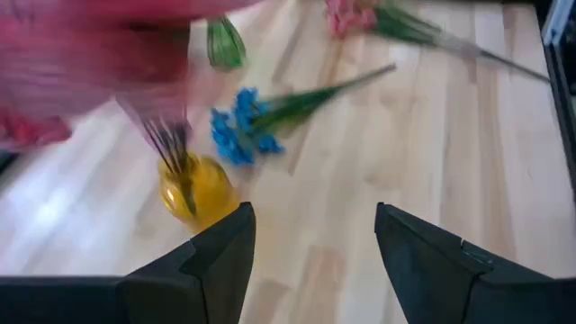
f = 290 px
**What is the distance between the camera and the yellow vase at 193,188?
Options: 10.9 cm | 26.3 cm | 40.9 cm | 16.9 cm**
26.3 cm

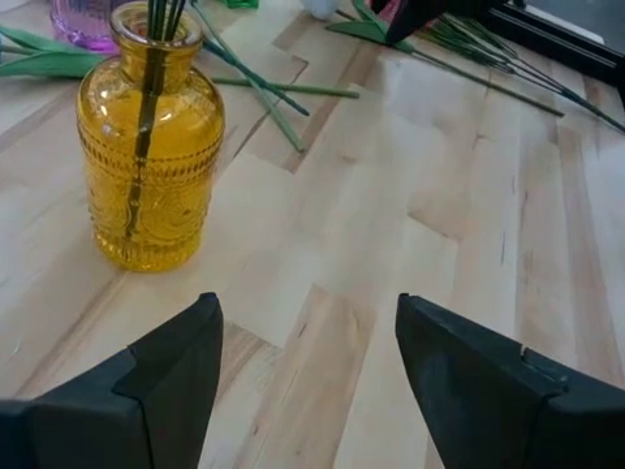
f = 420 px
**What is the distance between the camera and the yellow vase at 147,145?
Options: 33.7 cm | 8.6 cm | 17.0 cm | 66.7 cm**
17.0 cm

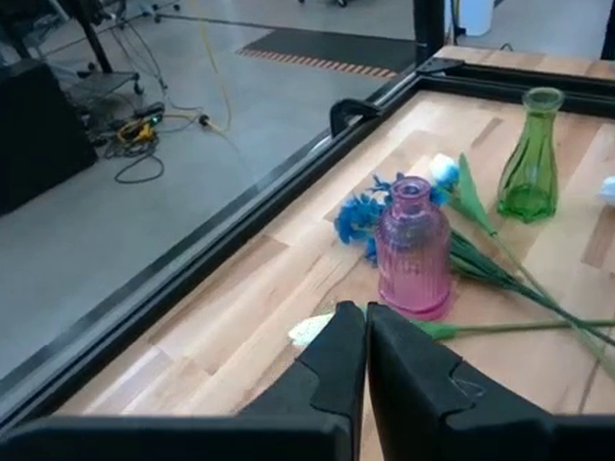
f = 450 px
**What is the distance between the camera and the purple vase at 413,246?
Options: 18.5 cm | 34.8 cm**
34.8 cm

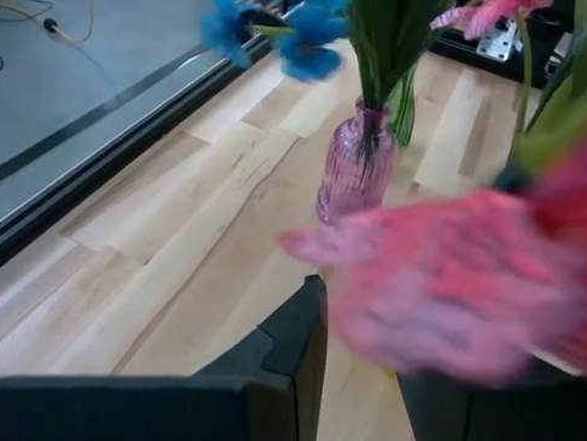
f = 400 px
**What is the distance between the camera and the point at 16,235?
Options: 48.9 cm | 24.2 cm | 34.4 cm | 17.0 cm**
34.4 cm

